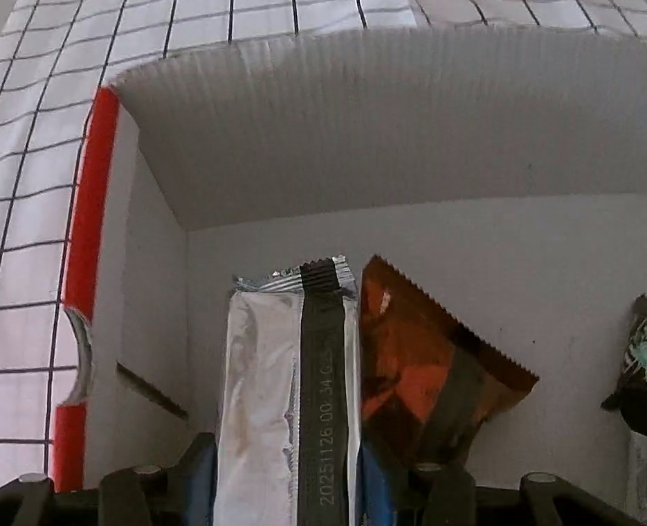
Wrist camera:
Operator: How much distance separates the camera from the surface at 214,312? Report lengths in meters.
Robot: 0.234 m.
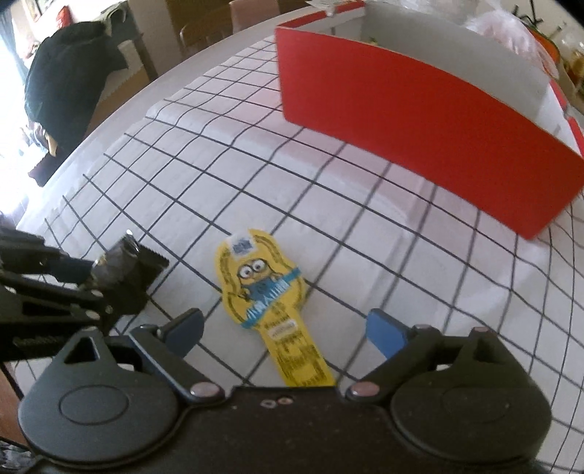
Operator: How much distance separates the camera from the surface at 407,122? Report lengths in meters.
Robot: 0.174 m.
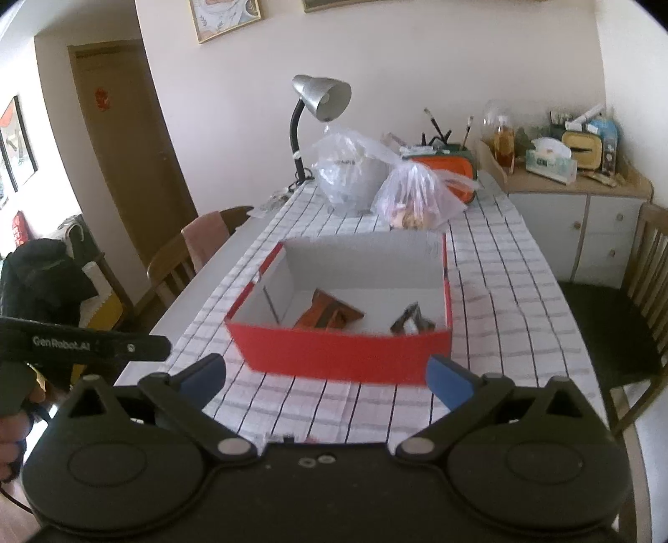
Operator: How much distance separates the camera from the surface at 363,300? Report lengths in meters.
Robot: 0.507 m.
